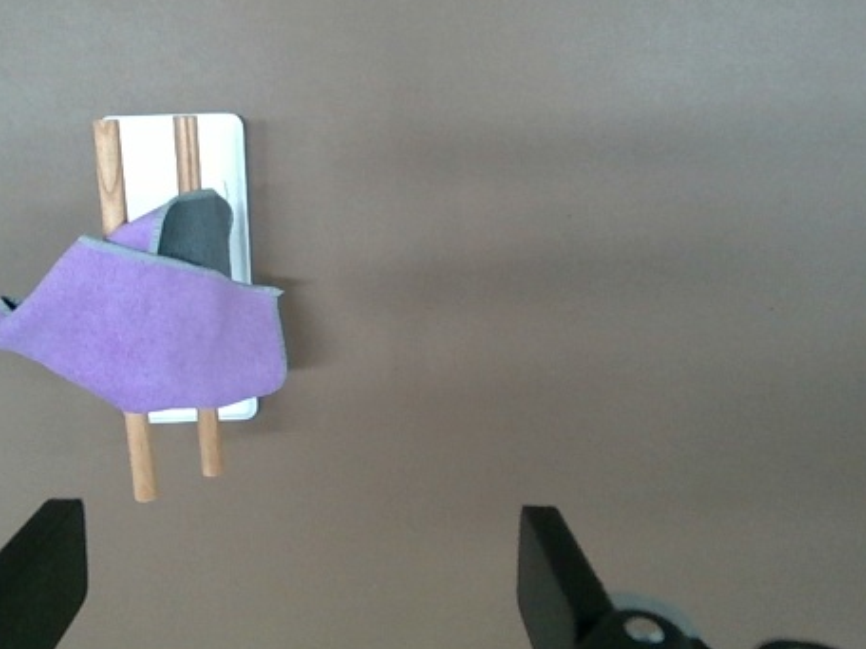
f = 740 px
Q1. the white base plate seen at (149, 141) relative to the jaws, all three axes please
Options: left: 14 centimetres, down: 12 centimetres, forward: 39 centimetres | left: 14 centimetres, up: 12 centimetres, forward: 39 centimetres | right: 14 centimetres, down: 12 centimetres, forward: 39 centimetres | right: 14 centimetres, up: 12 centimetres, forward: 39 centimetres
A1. left: 14 centimetres, up: 12 centimetres, forward: 39 centimetres

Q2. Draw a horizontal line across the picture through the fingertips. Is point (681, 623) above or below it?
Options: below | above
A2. below

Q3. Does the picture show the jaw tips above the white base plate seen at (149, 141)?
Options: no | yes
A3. no

